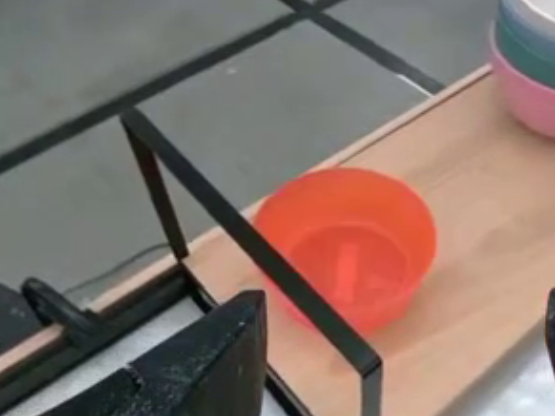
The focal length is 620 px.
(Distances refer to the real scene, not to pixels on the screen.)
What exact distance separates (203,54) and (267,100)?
0.334 meters

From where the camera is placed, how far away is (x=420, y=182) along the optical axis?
0.472m

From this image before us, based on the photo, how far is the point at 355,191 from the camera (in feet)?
1.387

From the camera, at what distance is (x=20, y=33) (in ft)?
7.424

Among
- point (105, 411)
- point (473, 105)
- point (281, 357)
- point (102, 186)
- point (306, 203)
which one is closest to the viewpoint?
point (105, 411)

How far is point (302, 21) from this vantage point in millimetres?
2179

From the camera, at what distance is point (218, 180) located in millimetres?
1719

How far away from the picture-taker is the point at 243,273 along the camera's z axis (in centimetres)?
43.0

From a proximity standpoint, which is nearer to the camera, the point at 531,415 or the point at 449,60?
the point at 531,415

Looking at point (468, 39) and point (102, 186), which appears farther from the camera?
point (468, 39)

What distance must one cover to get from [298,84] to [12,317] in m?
1.316

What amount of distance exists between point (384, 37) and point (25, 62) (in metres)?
1.198

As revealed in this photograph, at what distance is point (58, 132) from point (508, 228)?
5.525ft

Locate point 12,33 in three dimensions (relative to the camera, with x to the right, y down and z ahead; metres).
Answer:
(-0.910, -0.608, 2.266)

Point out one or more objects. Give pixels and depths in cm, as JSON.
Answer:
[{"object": "shelf", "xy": [536, 250], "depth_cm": 42.3}]

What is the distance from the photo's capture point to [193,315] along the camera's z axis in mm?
466

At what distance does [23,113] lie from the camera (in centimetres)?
197.1

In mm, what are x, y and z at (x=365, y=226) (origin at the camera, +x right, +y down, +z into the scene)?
(64, 13, 437)
